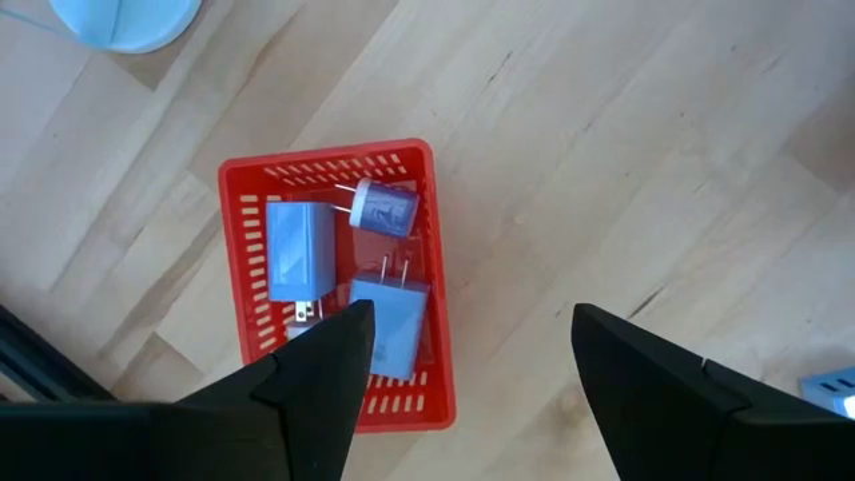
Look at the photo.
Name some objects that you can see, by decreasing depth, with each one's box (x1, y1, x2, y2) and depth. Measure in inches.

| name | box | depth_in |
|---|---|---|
| blue box | [350, 274, 429, 379] | 9.9 |
| red plastic basket | [219, 139, 456, 433] | 9.7 |
| blue box | [266, 202, 335, 302] | 9.1 |

